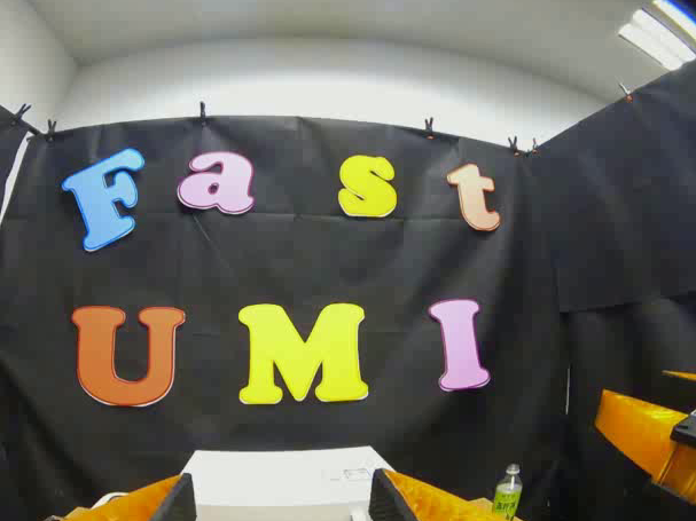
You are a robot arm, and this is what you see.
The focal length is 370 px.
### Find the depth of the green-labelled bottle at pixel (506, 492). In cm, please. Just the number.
55.7

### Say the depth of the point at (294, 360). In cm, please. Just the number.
89.4

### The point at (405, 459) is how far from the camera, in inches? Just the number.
33.6

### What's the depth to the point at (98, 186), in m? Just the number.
0.874

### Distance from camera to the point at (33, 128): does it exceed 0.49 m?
Yes

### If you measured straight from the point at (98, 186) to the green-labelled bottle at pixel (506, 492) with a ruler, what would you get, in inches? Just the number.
53.4

